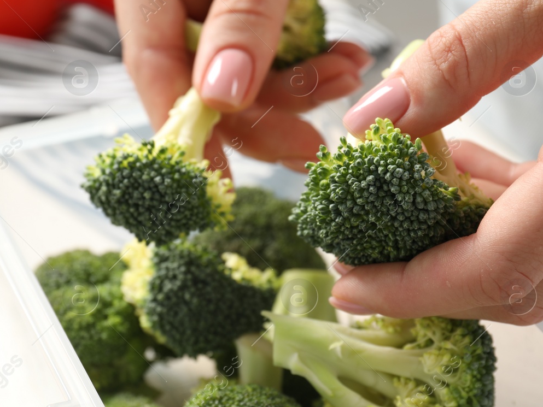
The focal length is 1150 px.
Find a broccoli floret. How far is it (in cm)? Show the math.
Position in the image: (391, 379)
Edge pixels: (274, 360), (493, 395)
Apparent size = sqrt((493 - 274)**2 + (395 - 360)**2) = 222 px
Physical size ~ 6.1 cm
Depth = focal length * physical size / apparent size = 1150 * 6.1 / 222 = 31.6 cm
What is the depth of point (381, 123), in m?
0.28
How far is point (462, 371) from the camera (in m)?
0.31
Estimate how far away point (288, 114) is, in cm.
41.4
